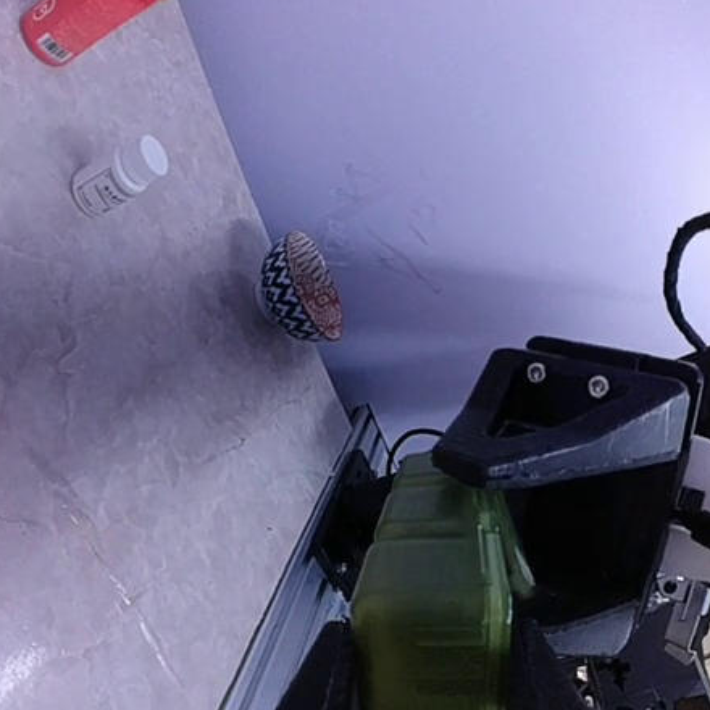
> In this gripper-camera view, which is closer to the fingertips: the white cap at (146, 160) or the red-orange bottle at (87, 5)?
[A] the white cap
[B] the red-orange bottle
A
> Lateral avoidance of the small white-capped bottle at (108, 183): which direction should the gripper move?
[A] left
[B] right
B
> To place the small white-capped bottle at (108, 183) at the red-orange bottle at (87, 5), would a person move it down or up in the picture?
[A] down
[B] up
B
